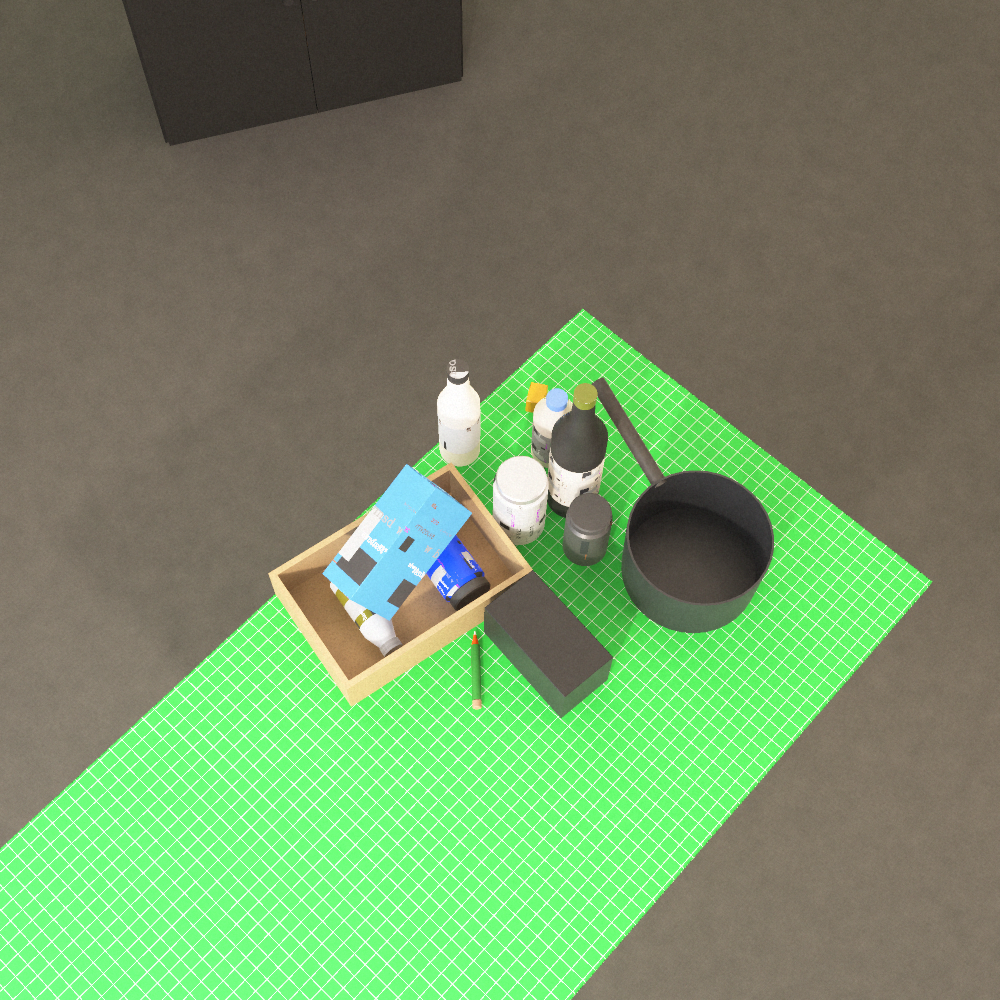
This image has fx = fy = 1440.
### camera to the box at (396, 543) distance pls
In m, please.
1.86 m

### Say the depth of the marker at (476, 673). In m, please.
1.96 m

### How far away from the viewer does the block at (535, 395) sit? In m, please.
2.13 m

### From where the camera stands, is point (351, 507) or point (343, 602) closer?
point (343, 602)

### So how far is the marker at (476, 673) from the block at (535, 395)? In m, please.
0.43 m

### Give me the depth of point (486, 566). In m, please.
2.04 m

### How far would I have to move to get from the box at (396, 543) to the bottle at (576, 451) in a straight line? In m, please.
0.27 m

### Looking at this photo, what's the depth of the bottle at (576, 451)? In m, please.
1.90 m

